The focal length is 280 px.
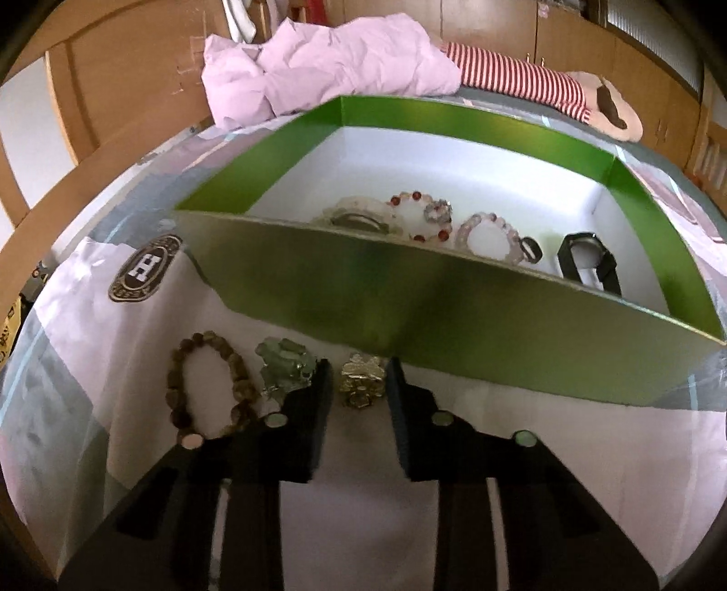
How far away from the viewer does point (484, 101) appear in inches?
19.60

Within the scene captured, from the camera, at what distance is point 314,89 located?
0.38 metres

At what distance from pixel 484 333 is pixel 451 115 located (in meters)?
0.20

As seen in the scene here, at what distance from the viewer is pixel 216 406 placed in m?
0.12

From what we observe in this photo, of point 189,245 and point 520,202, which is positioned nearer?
point 189,245

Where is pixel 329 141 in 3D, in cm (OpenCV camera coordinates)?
(-2.7, -13.8, 22.2)

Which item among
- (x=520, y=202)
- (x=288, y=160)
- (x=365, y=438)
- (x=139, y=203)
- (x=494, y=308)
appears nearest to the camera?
(x=494, y=308)

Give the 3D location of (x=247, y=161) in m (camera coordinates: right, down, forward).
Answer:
(-0.064, -0.077, 0.137)

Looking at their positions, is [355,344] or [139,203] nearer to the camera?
[355,344]

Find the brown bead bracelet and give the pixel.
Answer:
(208, 387)

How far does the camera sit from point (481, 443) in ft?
0.21

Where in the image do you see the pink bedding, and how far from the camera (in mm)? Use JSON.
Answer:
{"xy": [326, 63], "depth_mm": 381}

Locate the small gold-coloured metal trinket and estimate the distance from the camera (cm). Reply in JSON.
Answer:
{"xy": [362, 379], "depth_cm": 11.7}

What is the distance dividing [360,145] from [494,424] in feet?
0.84

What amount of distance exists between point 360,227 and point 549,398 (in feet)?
0.44

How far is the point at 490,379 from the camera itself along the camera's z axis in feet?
0.38

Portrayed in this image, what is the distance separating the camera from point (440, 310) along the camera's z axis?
91mm

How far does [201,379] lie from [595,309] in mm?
171

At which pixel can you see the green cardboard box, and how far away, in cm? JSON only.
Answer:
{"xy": [409, 295], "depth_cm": 9.0}

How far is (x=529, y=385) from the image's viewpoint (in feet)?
0.36

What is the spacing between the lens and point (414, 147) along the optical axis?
0.23 metres
